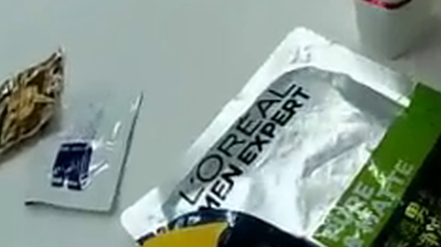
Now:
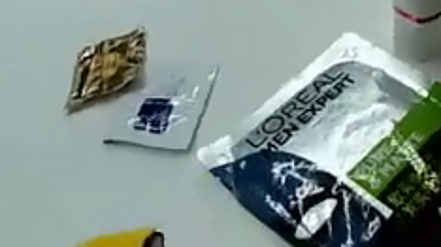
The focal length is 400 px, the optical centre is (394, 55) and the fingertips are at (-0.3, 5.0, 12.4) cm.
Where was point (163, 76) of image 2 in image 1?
[82, 111]
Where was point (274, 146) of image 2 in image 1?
[214, 200]
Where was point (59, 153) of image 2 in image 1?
out of view
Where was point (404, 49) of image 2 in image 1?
[372, 43]
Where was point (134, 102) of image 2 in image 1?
[50, 150]
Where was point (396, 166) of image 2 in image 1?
[380, 215]
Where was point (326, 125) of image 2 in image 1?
[277, 163]
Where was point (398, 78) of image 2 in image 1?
[368, 84]
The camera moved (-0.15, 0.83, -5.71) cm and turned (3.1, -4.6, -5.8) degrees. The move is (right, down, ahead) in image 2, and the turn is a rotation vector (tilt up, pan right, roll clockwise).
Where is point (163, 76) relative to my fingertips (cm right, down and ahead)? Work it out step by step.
Same point in image 1: (82, 111)
Lens distortion: too large to triangulate
Depth ≈ 22.1 cm
Right of the camera ≈ -14.5 cm
Down from the camera ≈ 1.3 cm
From the fingertips = (right, down, depth) - fingertips = (-14.5, 1.3, 22.1) - (-0.3, 5.0, 12.4) = (-14.2, -3.7, 9.7) cm
Is that point where the fingertips would close? no
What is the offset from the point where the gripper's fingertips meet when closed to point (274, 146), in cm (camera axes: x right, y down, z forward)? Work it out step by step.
Same point in image 1: (214, 200)
Lens distortion: too large to triangulate
Depth ≈ 18.7 cm
Right of the camera ≈ -5.9 cm
Down from the camera ≈ 4.4 cm
From the fingertips = (right, down, depth) - fingertips = (-5.9, 4.4, 18.7) - (-0.3, 5.0, 12.4) = (-5.6, -0.6, 6.3) cm
Is that point where the fingertips would close? no
